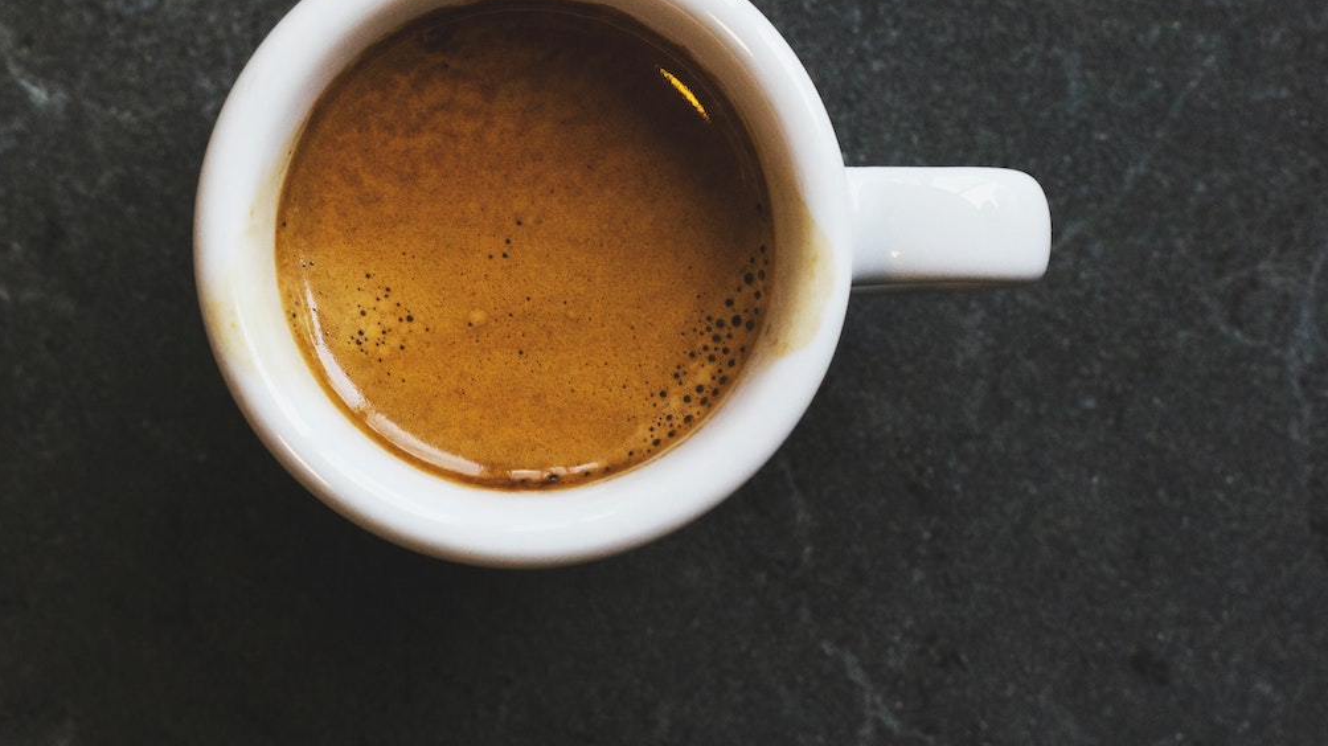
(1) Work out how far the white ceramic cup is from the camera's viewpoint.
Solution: 18.9 cm.
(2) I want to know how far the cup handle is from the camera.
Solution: 18.9 cm.
